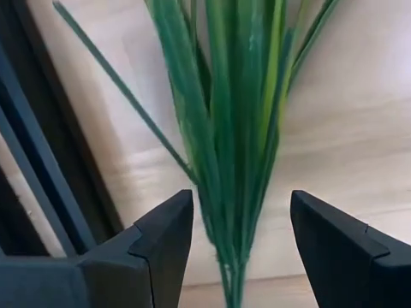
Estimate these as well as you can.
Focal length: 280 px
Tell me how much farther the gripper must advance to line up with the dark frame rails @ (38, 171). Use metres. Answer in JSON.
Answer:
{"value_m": 0.017}
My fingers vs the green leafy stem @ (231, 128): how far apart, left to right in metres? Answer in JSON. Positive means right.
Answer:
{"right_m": -0.006}
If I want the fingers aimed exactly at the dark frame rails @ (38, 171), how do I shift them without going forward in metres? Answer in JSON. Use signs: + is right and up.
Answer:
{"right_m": -0.092, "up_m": 0.007}
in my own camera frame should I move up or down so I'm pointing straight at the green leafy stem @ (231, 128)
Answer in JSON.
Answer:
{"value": "up"}
